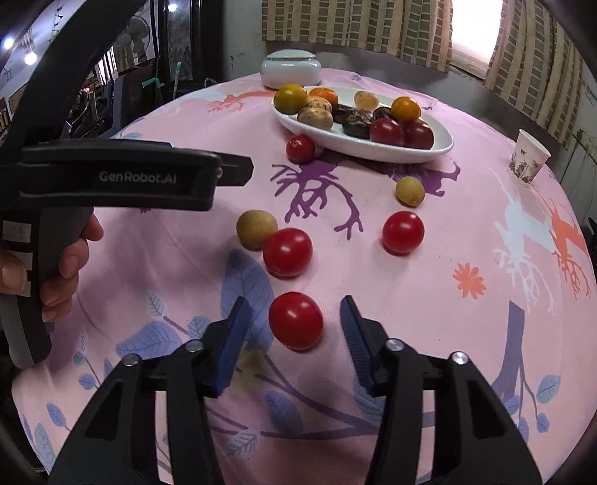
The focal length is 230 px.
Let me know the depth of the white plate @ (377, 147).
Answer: 18.7 cm, roughly.
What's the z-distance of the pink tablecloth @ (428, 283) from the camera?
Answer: It's roughly 14.1 cm from the lens.
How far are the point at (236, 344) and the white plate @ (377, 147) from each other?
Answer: I get 19.1 cm.
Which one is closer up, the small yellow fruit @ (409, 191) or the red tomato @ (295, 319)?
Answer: The nearer one is the red tomato.
